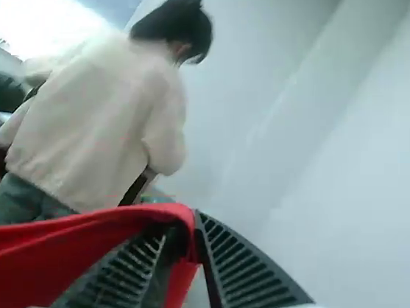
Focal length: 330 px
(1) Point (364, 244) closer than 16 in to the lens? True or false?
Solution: False
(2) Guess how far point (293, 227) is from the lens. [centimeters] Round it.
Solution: 138 cm
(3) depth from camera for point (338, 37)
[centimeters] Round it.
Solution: 189 cm
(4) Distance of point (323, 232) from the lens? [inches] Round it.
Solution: 47 in
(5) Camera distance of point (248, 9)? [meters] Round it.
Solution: 2.12 m
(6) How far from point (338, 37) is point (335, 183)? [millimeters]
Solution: 998 mm
